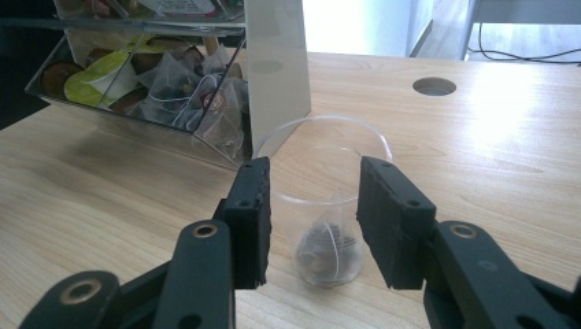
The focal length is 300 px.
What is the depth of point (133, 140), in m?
0.362
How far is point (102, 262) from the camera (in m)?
0.231
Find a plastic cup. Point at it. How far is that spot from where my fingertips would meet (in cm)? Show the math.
Where the fingertips would meet: pixel (313, 181), depth ≈ 11.2 cm
Plastic cup: pixel (332, 263), depth ≈ 17.0 cm
Ahead = object depth − fingertip depth = 17.0 − 11.2 = 5.8 cm
Right of the fingertips ≈ 1.5 cm
Down from the fingertips ≈ 5.1 cm
Total distance = √(ahead² + right² + down²) = √(5.8² + 1.5² + 5.1²) = 7.9 cm
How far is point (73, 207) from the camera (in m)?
0.284
